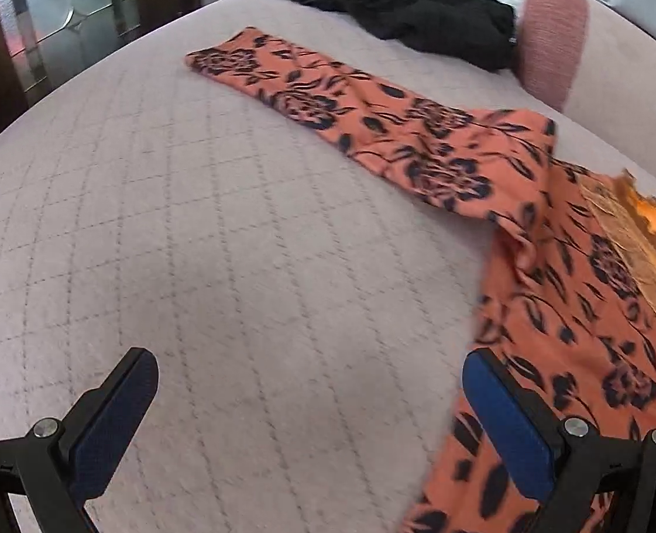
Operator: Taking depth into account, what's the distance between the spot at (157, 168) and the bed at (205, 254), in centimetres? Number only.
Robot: 9.0
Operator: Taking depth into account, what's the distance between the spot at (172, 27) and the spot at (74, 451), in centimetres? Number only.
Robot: 54.8
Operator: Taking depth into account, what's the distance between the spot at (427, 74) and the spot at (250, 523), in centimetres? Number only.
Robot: 44.8
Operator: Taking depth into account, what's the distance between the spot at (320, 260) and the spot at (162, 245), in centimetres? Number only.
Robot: 9.2
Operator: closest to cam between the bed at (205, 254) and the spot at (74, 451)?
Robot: spot at (74, 451)
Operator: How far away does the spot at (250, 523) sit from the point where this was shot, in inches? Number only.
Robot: 4.8
